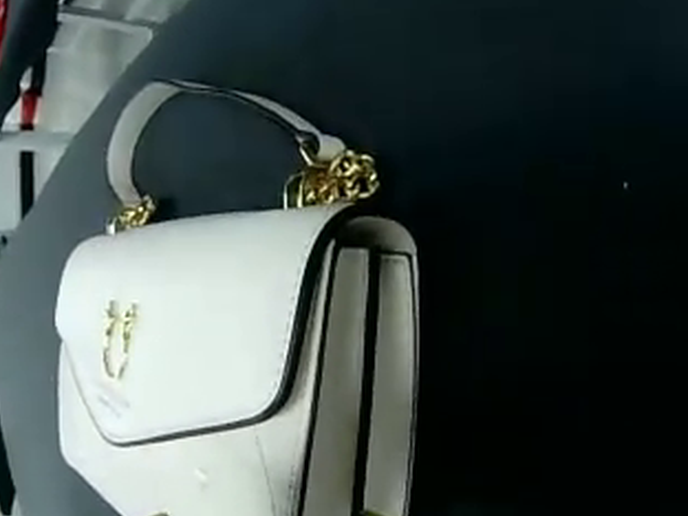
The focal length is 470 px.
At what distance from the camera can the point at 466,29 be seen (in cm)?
14.1

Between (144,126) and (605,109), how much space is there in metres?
0.264

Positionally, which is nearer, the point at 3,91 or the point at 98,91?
the point at 3,91

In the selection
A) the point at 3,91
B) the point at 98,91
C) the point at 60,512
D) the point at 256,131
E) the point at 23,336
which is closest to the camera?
the point at 256,131

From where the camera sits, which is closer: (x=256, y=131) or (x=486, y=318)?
(x=486, y=318)

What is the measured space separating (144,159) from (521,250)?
0.239 meters

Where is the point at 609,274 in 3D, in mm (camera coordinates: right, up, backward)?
(73, -1, -114)

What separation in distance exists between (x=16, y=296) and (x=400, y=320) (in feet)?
2.117

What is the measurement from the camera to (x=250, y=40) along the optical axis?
8.29 inches

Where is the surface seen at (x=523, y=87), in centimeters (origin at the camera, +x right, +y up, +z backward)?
(5.6, 5.4, -12.9)

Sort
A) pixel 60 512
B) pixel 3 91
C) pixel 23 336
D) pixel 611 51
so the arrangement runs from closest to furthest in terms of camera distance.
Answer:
pixel 611 51 < pixel 60 512 < pixel 23 336 < pixel 3 91

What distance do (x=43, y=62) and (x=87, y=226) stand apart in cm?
372.0

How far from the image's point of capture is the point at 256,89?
8.15 inches

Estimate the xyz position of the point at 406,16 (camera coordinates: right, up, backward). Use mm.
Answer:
(26, 89, -155)

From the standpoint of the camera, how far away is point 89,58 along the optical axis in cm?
234.2

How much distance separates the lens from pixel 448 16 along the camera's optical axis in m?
0.145

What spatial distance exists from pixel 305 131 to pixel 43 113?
3.810m

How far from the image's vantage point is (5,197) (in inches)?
111.04

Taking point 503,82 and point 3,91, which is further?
point 3,91

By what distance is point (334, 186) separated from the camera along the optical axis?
0.166 metres

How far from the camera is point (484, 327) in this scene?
0.452 feet

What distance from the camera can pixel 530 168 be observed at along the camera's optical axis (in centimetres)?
12.9
